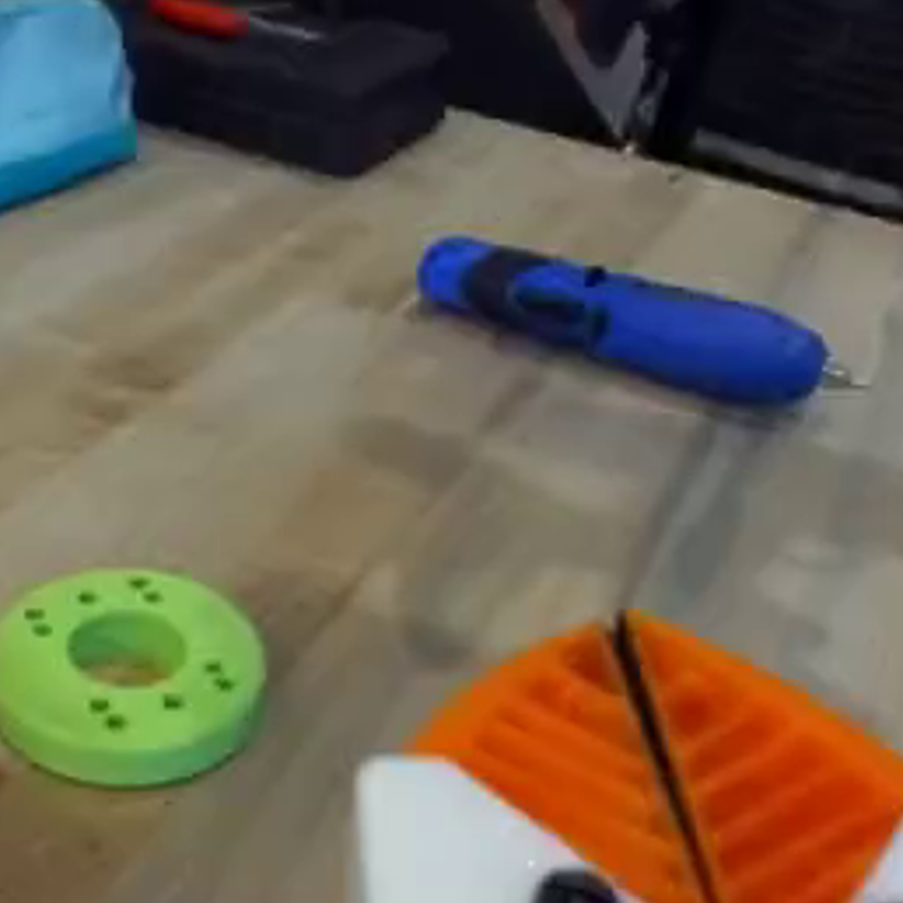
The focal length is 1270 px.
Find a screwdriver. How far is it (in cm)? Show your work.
Location: (621, 316)
Opposite edges: (419, 276), (824, 374)
Apparent size = sqrt((824 - 419)^2 + (374 - 276)^2) = 417 px
True size ≈ 20.3 cm
Depth = focal length * true size / apparent size = 1270 * 20.3 / 417 = 61.8 cm
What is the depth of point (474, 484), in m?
0.542
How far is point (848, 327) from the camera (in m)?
0.717
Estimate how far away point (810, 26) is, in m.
1.580
